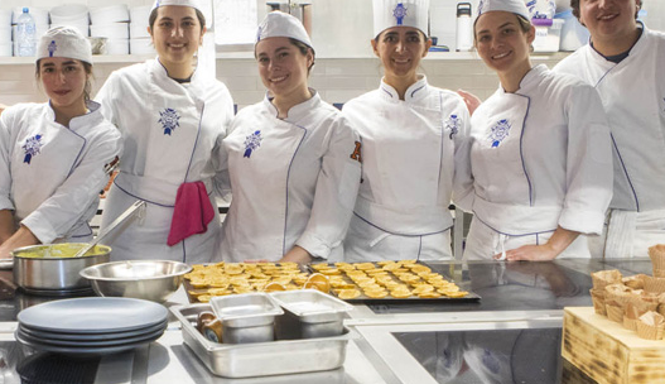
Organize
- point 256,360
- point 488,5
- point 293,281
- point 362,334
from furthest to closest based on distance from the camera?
1. point 488,5
2. point 293,281
3. point 362,334
4. point 256,360

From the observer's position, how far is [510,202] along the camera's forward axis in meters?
2.75

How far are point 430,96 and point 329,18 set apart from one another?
1.86 metres

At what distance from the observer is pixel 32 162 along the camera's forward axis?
8.93 feet

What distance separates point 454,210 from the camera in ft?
15.0

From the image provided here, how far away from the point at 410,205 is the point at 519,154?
420mm

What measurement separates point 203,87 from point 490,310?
6.03 feet

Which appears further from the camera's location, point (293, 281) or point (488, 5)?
point (488, 5)

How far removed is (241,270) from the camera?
1844 millimetres

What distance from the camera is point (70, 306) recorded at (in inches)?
53.1

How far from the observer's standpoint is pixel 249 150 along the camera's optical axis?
117 inches

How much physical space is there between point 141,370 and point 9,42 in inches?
147

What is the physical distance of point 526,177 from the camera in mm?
2735

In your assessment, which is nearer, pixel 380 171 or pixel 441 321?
pixel 441 321

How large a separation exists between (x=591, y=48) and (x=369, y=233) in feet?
3.62

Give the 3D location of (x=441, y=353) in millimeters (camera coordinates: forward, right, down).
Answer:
(1339, 184, 278)

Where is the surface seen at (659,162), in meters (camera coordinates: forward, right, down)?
(2.90, 1.15, -0.10)

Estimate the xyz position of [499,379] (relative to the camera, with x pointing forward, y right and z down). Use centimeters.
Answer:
(122, 26, 29)

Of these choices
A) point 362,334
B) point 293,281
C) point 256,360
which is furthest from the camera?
point 293,281

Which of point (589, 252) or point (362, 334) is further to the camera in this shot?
point (589, 252)

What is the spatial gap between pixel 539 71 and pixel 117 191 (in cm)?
166

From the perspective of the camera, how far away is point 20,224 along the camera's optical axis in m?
2.65

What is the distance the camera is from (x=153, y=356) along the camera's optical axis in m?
1.28
